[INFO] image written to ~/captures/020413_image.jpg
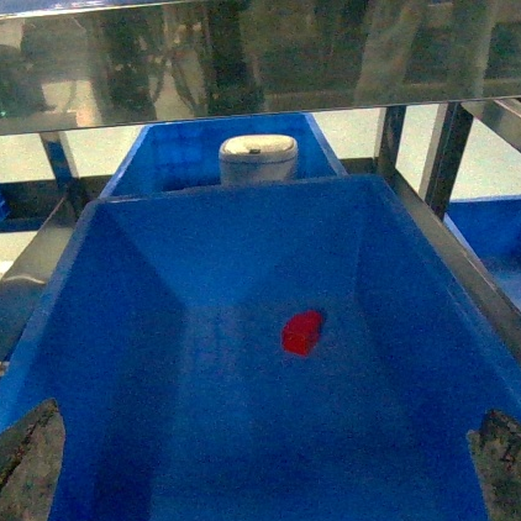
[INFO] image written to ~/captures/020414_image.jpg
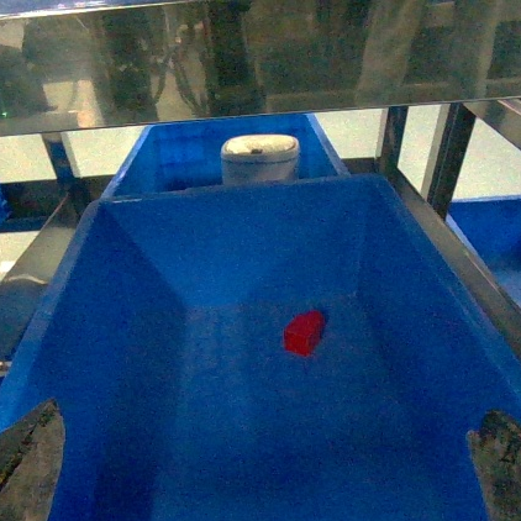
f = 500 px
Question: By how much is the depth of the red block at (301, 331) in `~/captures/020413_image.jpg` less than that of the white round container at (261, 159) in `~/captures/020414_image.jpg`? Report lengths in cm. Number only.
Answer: 22.5

